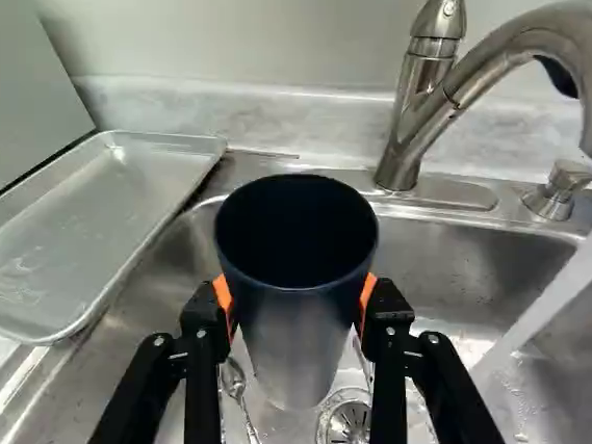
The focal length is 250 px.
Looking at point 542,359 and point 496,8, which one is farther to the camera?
point 542,359

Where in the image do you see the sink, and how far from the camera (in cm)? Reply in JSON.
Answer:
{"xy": [158, 297], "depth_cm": 27.7}

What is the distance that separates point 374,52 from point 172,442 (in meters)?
0.545

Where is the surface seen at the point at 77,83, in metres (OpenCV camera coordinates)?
(-0.360, -0.228, 0.400)

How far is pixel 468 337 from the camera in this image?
15.05 inches

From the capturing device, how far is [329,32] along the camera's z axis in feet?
1.047

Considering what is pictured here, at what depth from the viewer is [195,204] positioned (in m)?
0.324

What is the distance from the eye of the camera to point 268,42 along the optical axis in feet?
1.103

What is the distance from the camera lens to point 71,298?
22.5 cm

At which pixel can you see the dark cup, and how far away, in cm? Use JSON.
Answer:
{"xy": [297, 349], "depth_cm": 11.0}

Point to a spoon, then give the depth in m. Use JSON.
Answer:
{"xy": [233, 381], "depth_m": 0.353}

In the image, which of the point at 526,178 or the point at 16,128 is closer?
the point at 16,128

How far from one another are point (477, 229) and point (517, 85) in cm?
20.2

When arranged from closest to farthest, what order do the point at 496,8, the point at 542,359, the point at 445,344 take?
the point at 445,344 < the point at 496,8 < the point at 542,359

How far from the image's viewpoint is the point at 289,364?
12.0cm

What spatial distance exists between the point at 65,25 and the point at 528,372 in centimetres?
83.7

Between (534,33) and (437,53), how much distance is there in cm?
11.5

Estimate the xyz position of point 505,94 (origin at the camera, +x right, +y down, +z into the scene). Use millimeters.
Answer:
(279, -171, 331)

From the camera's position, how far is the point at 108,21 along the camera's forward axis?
0.346 meters

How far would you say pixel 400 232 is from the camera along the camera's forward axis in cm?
32.1
